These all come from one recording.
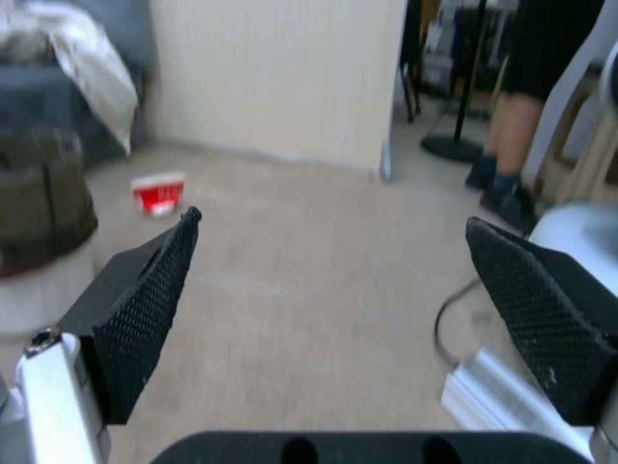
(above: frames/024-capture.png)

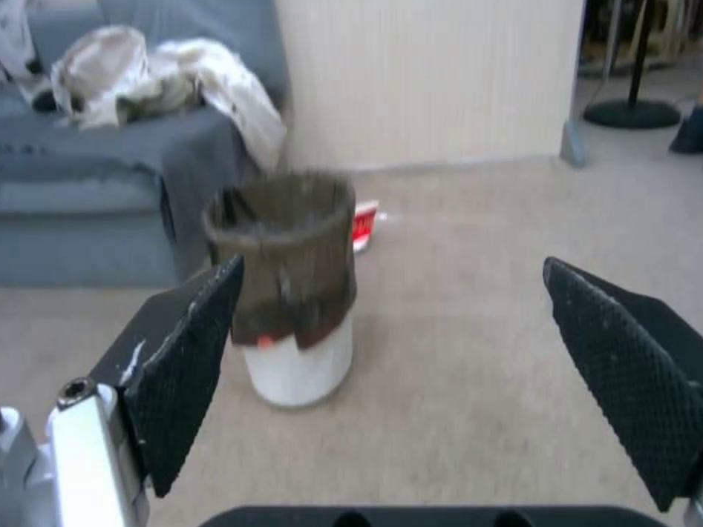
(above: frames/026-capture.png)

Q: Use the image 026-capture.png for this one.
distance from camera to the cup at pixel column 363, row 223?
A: 100 centimeters
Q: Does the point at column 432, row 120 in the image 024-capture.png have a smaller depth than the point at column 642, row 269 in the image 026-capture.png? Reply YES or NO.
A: NO
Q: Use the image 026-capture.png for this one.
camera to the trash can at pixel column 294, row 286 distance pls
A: 50 centimeters
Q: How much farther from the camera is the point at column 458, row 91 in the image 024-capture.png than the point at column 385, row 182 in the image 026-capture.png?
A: 213 centimeters
